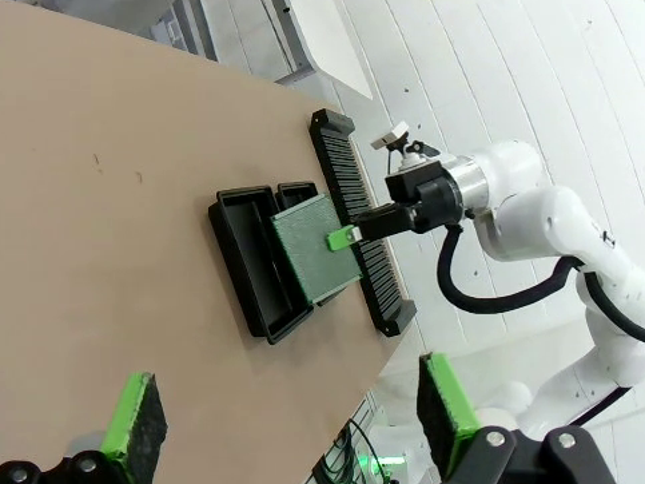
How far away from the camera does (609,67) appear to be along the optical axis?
1.688 m

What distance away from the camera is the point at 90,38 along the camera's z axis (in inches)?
17.40

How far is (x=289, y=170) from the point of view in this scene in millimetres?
809

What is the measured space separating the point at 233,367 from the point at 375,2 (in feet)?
6.548

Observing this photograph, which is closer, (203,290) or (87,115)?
(87,115)

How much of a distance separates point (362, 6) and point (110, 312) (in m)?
2.073

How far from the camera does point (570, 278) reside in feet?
6.211

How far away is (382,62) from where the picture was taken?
2.070 meters

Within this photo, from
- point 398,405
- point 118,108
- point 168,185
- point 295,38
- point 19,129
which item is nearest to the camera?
point 19,129

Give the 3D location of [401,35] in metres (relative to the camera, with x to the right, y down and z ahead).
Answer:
(0.363, -0.928, 2.016)

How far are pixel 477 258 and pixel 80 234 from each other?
1885mm

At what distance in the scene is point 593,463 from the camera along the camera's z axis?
85 millimetres

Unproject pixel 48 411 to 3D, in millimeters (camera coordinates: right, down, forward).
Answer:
(-199, 126, 297)

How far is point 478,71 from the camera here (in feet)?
6.292

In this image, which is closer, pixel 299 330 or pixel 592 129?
pixel 299 330

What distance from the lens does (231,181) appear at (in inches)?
24.94

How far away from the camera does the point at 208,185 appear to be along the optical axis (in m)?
0.579

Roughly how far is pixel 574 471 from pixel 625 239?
2.089m

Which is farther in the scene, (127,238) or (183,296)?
(183,296)

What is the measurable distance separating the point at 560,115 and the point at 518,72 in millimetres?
253

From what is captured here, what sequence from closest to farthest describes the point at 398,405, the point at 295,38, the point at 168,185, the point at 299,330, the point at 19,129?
the point at 19,129 < the point at 168,185 < the point at 299,330 < the point at 295,38 < the point at 398,405

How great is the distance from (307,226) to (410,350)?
5.805ft

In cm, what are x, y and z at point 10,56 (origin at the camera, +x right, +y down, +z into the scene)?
(-27.7, -16.3, 34.0)
